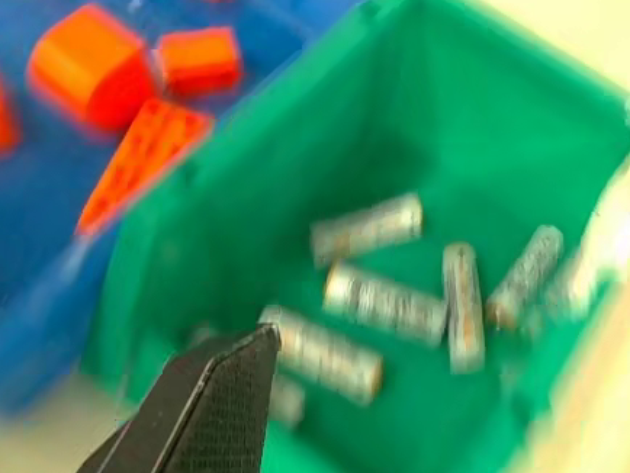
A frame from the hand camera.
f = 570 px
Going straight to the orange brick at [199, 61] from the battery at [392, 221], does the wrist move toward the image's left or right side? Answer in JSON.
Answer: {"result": "left"}
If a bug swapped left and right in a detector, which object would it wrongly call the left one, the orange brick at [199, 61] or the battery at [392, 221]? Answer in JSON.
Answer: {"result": "the battery"}
